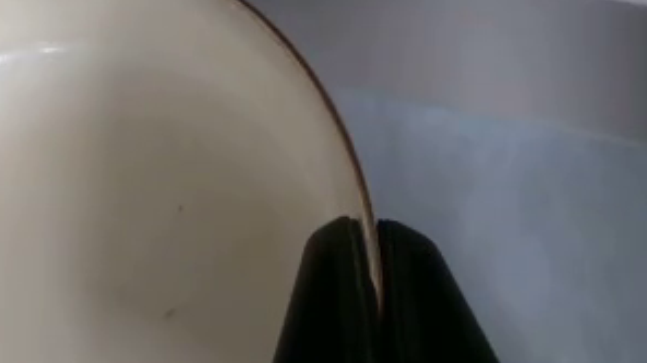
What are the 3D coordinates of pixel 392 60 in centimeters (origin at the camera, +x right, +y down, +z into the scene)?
(5.1, -8.9, 54.4)

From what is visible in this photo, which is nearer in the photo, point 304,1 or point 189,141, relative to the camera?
point 189,141

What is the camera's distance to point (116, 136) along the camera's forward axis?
161 millimetres

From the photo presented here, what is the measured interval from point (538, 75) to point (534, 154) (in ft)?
0.459

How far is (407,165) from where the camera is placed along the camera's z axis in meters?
0.665

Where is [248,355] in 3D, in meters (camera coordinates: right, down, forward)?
(-0.016, 0.036, 0.147)

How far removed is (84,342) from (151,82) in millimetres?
60

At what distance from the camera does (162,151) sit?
0.158 metres

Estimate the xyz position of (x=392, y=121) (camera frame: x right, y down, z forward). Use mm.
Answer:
(63, -54, 669)

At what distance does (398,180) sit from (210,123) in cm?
52.2

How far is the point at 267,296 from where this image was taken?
0.147 m

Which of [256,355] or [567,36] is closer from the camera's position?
[256,355]

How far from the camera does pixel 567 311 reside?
2.102 feet

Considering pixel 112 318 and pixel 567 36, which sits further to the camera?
pixel 567 36

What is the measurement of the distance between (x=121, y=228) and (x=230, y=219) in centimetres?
2.7

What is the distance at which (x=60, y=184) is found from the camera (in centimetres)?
16.3

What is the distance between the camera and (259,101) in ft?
0.486

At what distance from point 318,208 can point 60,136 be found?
0.064 metres

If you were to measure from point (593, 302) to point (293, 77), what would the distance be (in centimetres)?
57.5

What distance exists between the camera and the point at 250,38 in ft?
0.460

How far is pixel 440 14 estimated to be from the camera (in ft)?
1.766
